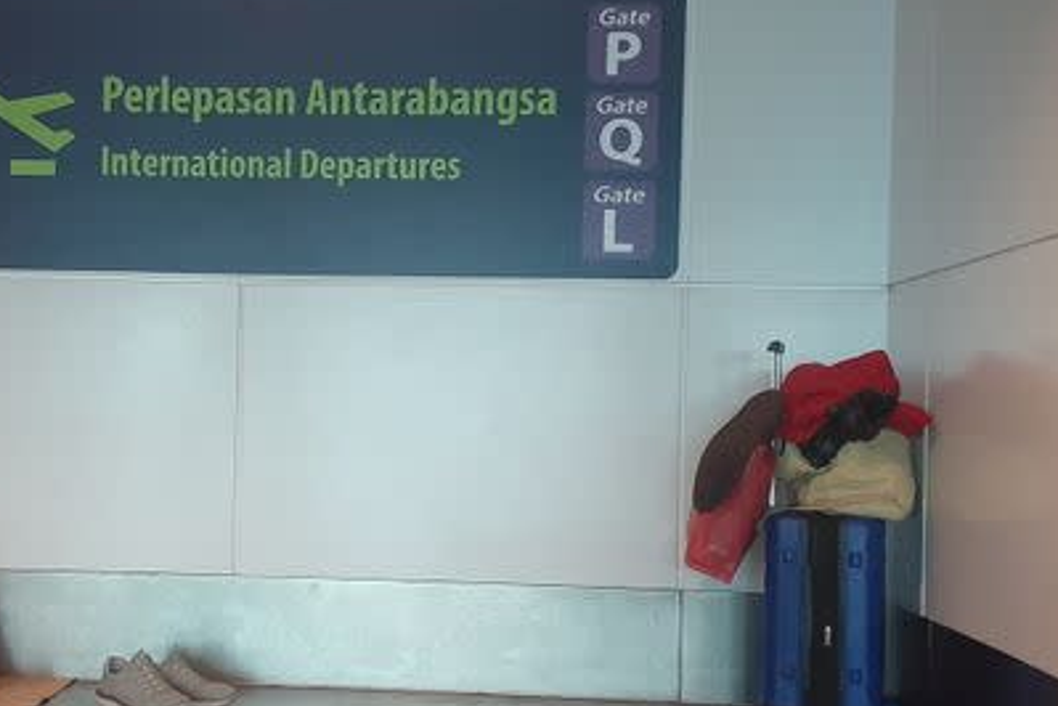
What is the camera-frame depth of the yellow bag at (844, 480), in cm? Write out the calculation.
Edges: (777, 475), (916, 475)
Physical size parallel to the image plane ~ 38.6 cm
Size in pixels = 916 - 777 = 139 px
Focal length ~ 1410 px
Distance = focal length * physical size / size in pixels = 1410 * 38.6 / 139 = 391.6 cm
